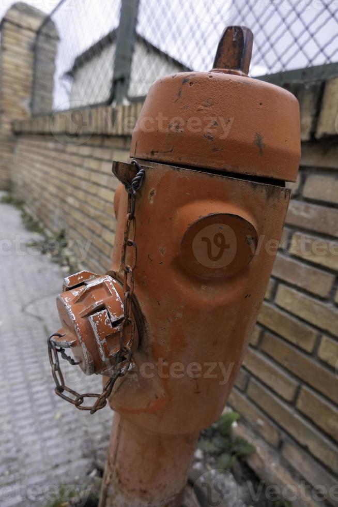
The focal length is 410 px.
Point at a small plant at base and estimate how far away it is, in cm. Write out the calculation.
Pixel: (224, 442)
Endpoints: (216, 422), (233, 464)
Size in pixels = √((233 − 216)² + (464 − 422)²) = 45 px
Actual size ≈ 10.2 cm
Depth = focal length × actual size ÷ size in pixels = 410 × 10.2 ÷ 45 = 92.9 cm
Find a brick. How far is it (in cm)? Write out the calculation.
Pixel: (308, 107)
Endpoints: (306, 140), (310, 82)
Size in pixels = √((310 − 306)² + (140 − 82)²) = 58 px
Actual size ≈ 11.1 cm
Depth = focal length × actual size ÷ size in pixels = 410 × 11.1 ÷ 58 = 78.5 cm
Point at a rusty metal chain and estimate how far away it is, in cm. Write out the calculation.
Pixel: (126, 322)
Endpoints: (79, 408), (143, 170)
Size in pixels = √((143 − 79)² + (408 − 170)²) = 246 px
Actual size ≈ 32.5 cm
Depth = focal length × actual size ÷ size in pixels = 410 × 32.5 ÷ 246 = 54.2 cm
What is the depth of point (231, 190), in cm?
49.1
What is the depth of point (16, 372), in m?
1.076
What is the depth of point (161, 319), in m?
0.537
